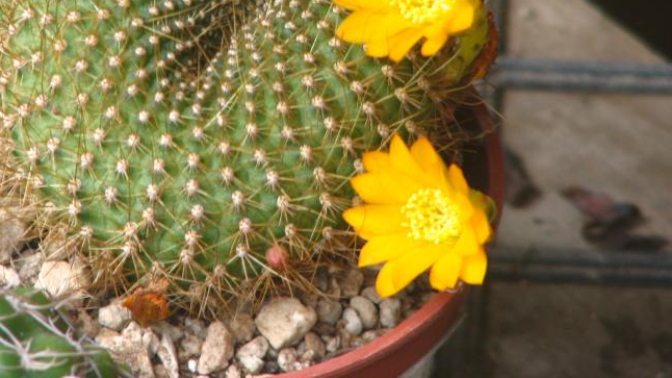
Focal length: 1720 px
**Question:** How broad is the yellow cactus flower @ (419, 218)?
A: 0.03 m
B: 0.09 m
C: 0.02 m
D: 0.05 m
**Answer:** A

